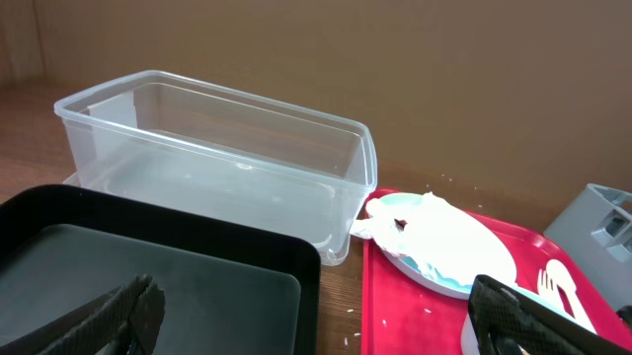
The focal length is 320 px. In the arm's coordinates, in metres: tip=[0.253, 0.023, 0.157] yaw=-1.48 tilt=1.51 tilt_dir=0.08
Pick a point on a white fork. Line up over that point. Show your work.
White fork: at (547, 286)
Going straight down, the gripper lands: below the picture
Error right in the picture ≈ 0.334 m
Error up in the picture ≈ 0.210 m
Picture right, in the arm's axes = (cos(yaw), sin(yaw)) = (cos(-1.48), sin(-1.48)) = (0.091, -0.996)
Picture up, in the arm's axes = (-sin(yaw), cos(yaw)) = (0.996, 0.091)
Move = error right × picture right + error up × picture up = 0.334 × (0.091, -0.996) + 0.210 × (0.996, 0.091) = (0.240, -0.314) m
New position = tip + move = (0.253, 0.023) + (0.240, -0.314) = (0.493, -0.291) m
Distance to move = √(0.240² + (-0.314)²) = 0.395 m
Already lined up (within 0.02 m)? 0.395 ≥ 0.02, so no
